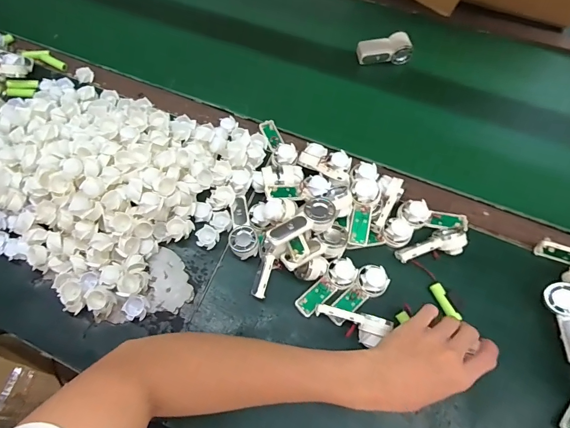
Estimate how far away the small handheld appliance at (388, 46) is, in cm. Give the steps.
Opposite edges: (357, 58), (412, 44)
Physical span ~ 10.6 cm
Span in the image = sqrt((412 - 357)**2 + (58 - 44)**2) = 57 px
Focal length ~ 350 px
Depth = focal length * physical span / span in the image = 350 * 10.6 / 57 = 65.1 cm
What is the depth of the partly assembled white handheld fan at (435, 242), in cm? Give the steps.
Opposite edges: (394, 253), (467, 241)
Physical span ~ 10.1 cm
Span in the image = sqrt((467 - 394)**2 + (253 - 241)**2) = 74 px
Depth = focal length * physical span / span in the image = 350 * 10.1 / 74 = 47.8 cm
